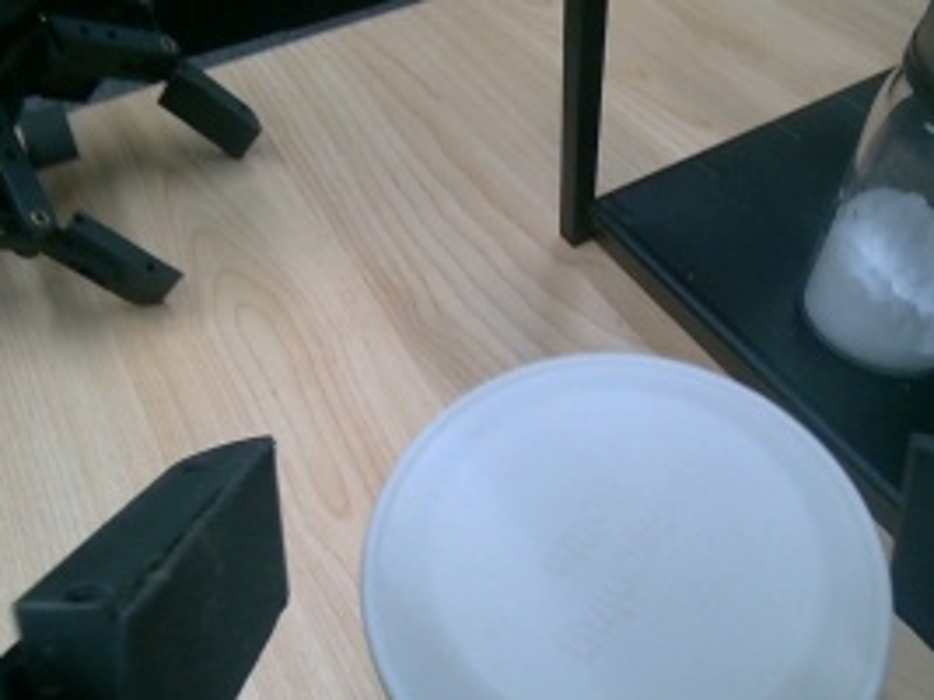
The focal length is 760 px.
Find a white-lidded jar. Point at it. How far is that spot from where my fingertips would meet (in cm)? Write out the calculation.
Where the fingertips would meet: at (573, 465), depth: about 11.2 cm
White-lidded jar: at (627, 586), depth: about 7.3 cm
Ahead = object depth - fingertip depth = 7.3 - 11.2 = -3.9 cm
Right of the fingertips: about 0.2 cm
Down from the fingertips: about 0.9 cm
Distance = sqrt(ahead^2 + right^2 + down^2) = sqrt((-3.9)^2 + 0.2^2 + 0.9^2) = 4.0 cm
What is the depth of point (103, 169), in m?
0.322
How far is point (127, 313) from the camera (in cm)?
27.4
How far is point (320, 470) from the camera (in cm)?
23.5
